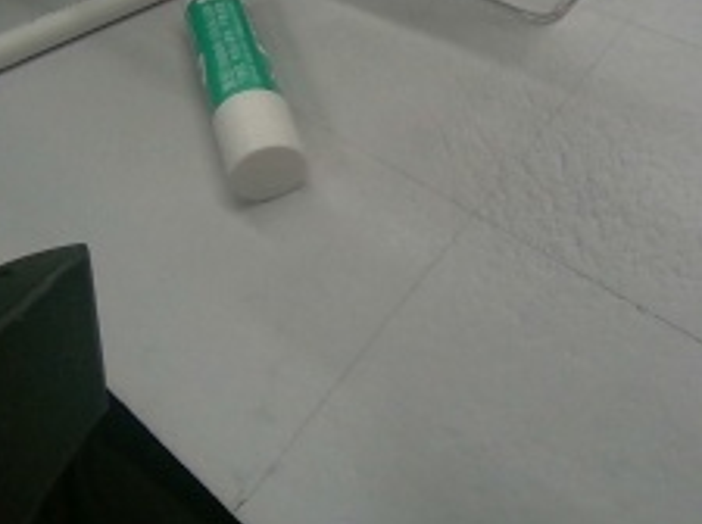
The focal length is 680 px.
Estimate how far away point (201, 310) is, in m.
0.211
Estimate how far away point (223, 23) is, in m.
0.238
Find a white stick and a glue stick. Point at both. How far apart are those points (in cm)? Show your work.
White stick: pixel (7, 48), depth ≈ 28.1 cm
Glue stick: pixel (254, 132), depth ≈ 20.9 cm
Offset in the image plane ≈ 12.4 cm
Depth offset = 28.1 - 20.9 = 7.2 cm
Straight-line distance = √(offset in the image plane² + depth offset²) = √(12.4² + 7.2²) = 14.3 cm
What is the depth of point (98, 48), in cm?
28.3
